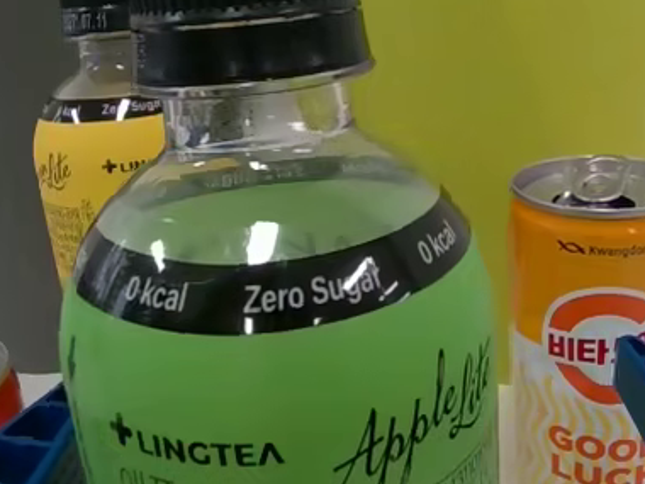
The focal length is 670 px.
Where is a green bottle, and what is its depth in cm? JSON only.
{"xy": [282, 389], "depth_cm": 7.0}
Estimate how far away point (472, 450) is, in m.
0.086
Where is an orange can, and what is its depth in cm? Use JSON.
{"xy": [588, 257], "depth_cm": 18.0}
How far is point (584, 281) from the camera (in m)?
0.181
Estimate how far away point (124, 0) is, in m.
0.194
